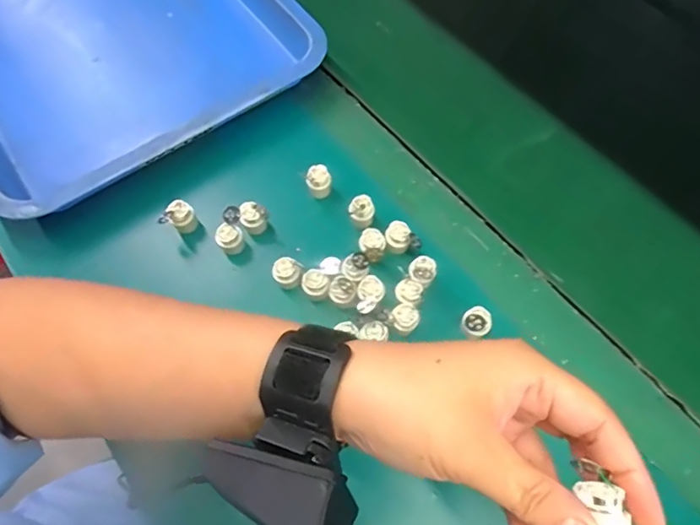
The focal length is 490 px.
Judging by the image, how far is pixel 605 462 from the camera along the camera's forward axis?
0.642 feet

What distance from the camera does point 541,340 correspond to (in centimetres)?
38.9

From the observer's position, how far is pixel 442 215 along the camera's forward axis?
1.458 feet

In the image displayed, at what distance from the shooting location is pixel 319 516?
188mm

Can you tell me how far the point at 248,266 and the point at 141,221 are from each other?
4.67 inches

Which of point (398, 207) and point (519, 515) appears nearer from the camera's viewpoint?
point (519, 515)

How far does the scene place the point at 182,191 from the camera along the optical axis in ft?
1.515

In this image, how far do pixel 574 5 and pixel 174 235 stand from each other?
0.630m

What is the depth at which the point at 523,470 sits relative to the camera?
0.188m

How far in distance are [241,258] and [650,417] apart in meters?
0.349

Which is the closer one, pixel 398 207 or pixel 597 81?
pixel 398 207

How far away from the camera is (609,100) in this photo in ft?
2.335

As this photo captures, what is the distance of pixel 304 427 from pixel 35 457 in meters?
0.169

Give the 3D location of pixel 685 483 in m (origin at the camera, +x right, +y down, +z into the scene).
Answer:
(0.239, 0.157, 0.346)

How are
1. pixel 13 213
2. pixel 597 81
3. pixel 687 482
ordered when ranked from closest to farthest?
1. pixel 687 482
2. pixel 13 213
3. pixel 597 81

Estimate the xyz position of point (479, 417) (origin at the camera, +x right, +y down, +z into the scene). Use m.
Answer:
(0.051, 0.062, 0.193)

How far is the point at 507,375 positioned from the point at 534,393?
0.55 inches

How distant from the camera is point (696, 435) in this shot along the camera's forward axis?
0.356 meters

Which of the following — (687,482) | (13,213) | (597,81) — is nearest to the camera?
(687,482)

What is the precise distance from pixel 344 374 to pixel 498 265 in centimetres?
25.6

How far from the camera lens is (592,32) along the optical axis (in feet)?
2.237

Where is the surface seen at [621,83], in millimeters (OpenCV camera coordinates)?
(390, -257, 698)

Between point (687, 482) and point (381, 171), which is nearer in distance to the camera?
point (687, 482)
